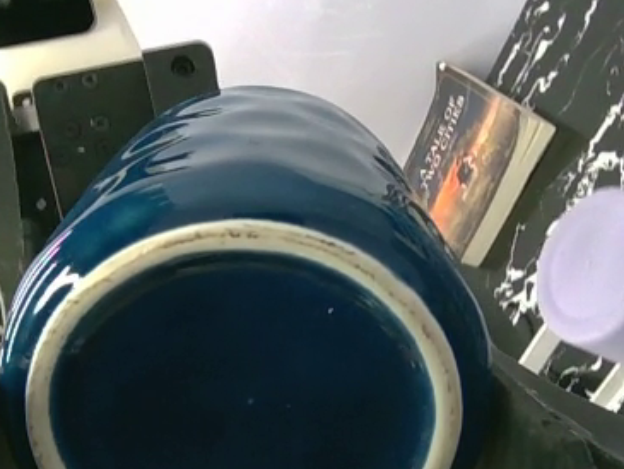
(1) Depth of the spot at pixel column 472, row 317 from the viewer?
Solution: 10.5 centimetres.
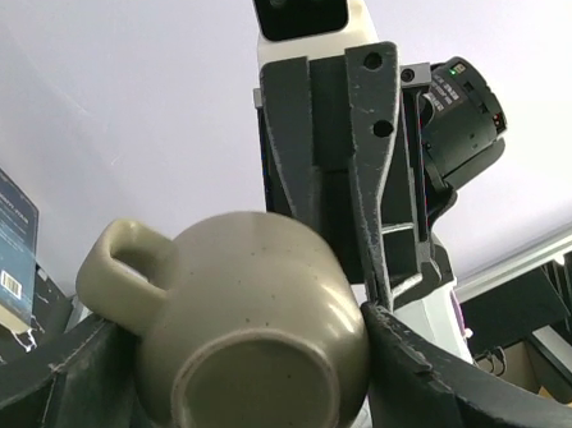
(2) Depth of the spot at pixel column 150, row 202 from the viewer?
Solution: 70.1 centimetres.
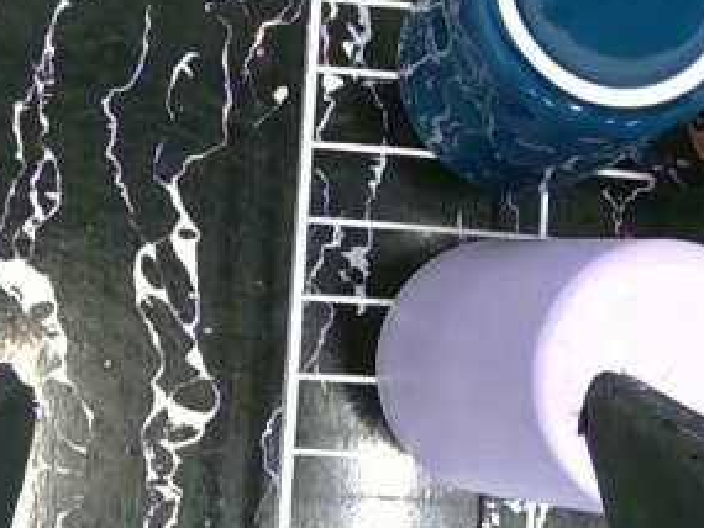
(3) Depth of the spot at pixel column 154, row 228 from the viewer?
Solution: 36.7 centimetres.
